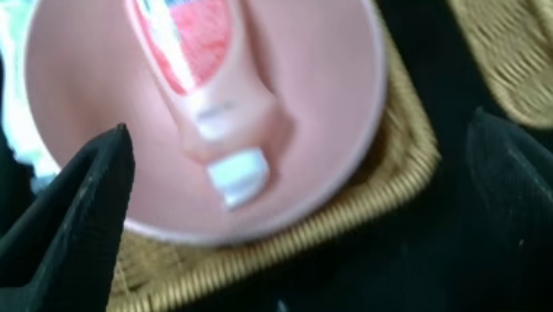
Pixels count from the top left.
* **the spot at (74, 60) → the pink squeeze bottle at (201, 72) length:** 0.057 m
* **3D distance between the spot at (211, 306) and the spot at (336, 130):** 0.121 m
* **the pink squeeze bottle at (201, 72) depth from viewpoint:** 0.213 m
* **the spot at (319, 75) camera depth:** 0.225 m
* **depth to the spot at (335, 299):** 0.260 m
